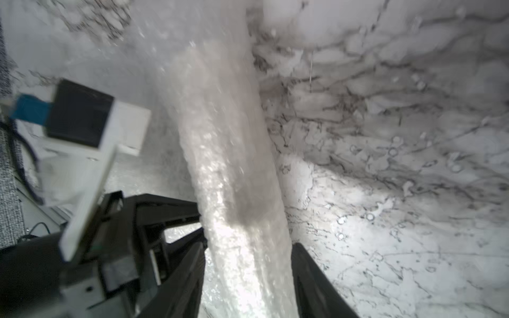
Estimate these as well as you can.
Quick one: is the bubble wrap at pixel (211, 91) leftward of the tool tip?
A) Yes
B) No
A)
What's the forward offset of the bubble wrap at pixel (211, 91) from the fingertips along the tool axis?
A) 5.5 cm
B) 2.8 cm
A)
